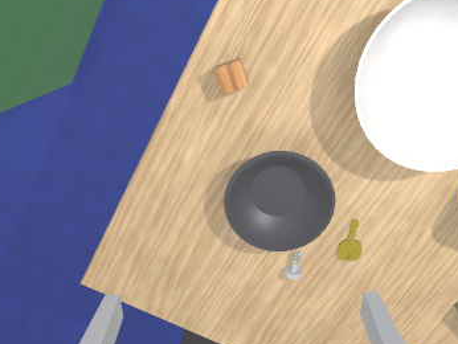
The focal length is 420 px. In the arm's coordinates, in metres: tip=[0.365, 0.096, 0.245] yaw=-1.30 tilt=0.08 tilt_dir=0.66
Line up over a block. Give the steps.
Block: pixel (230, 76)
Going straight down, the gripper lands at: (251, 107)
Gap right in the picture ~ -0.019 m
Gap up in the picture ~ 0.035 m
Picture right, in the arm's axes = (cos(yaw), sin(yaw)) = (cos(-1.30), sin(-1.30)) = (0.267, -0.964)
Picture up, in the arm's axes = (-sin(yaw), cos(yaw)) = (0.964, 0.267)
Move = gap right * picture right + gap up * picture up = -0.019 * (0.267, -0.964) + 0.035 * (0.964, 0.267) = (0.029, 0.028) m
Target = tip + move = (0.365, 0.096) + (0.029, 0.028) = (0.394, 0.124) m
Length of the move = sqrt(0.029**2 + 0.028**2) = 0.040 m
Lined up before moving (within 0.02 m)? 0.040 >= 0.02, so no
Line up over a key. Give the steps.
Key: pixel (350, 245)
Going straight down, the gripper lands at: (251, 107)
Gap right in the picture ~ 0.117 m
Gap up in the picture ~ -0.163 m
Picture right, in the arm's axes = (cos(yaw), sin(yaw)) = (cos(-1.30), sin(-1.30)) = (0.267, -0.964)
Picture up, in the arm's axes = (-sin(yaw), cos(yaw)) = (0.964, 0.267)
Move = gap right * picture right + gap up * picture up = 0.117 * (0.267, -0.964) + (-0.163) * (0.964, 0.267) = (-0.126, -0.156) m
Target = tip + move = (0.365, 0.096) + (-0.126, -0.156) = (0.239, -0.060) m
Length of the move = sqrt((-0.126)**2 + (-0.156)**2) = 0.201 m
Lined up before moving (within 0.02 m)? 0.201 >= 0.02, so no
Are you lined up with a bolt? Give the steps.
Bolt: pixel (294, 269)
Going straight down, the gripper lands at: (251, 107)
Gap right in the picture ~ 0.052 m
Gap up in the picture ~ -0.191 m
Picture right, in the arm's axes = (cos(yaw), sin(yaw)) = (cos(-1.30), sin(-1.30)) = (0.267, -0.964)
Picture up, in the arm's axes = (-sin(yaw), cos(yaw)) = (0.964, 0.267)
Move = gap right * picture right + gap up * picture up = 0.052 * (0.267, -0.964) + (-0.191) * (0.964, 0.267) = (-0.170, -0.101) m
Target = tip + move = (0.365, 0.096) + (-0.170, -0.101) = (0.195, -0.005) m
Length of the move = sqrt((-0.170)**2 + (-0.101)**2) = 0.198 m
Lined up (within 0.02 m)? 0.198 >= 0.02, so no
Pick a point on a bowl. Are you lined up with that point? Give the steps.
Bowl: pixel (279, 201)
Going straight down, the gripper lands at: (251, 107)
Gap right in the picture ~ 0.033 m
Gap up in the picture ~ -0.107 m
Picture right, in the arm's axes = (cos(yaw), sin(yaw)) = (cos(-1.30), sin(-1.30)) = (0.267, -0.964)
Picture up, in the arm's axes = (-sin(yaw), cos(yaw)) = (0.964, 0.267)
Move = gap right * picture right + gap up * picture up = 0.033 * (0.267, -0.964) + (-0.107) * (0.964, 0.267) = (-0.094, -0.060) m
Target = tip + move = (0.365, 0.096) + (-0.094, -0.060) = (0.271, 0.036) m
Length of the move = sqrt((-0.094)**2 + (-0.060)**2) = 0.112 m
Lined up (within 0.02 m)? 0.112 >= 0.02, so no
